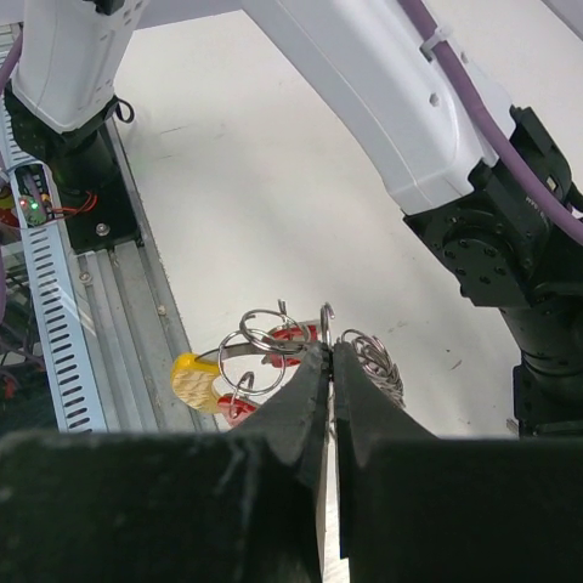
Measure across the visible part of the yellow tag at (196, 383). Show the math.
Physical span: about 1.6 cm
Edges: (171, 383), (213, 383)
Span in pixels = 213 - 171 = 42 px
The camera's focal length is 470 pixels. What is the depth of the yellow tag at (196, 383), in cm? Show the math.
Distance = focal length * physical span / span in pixels = 470 * 1.6 / 42 = 17.9 cm
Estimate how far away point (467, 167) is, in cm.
21.6
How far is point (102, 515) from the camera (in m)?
0.031
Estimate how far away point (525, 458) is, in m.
0.033
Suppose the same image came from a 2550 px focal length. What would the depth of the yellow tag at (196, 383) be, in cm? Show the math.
Distance = focal length * physical span / span in pixels = 2550 * 1.6 / 42 = 97.1 cm
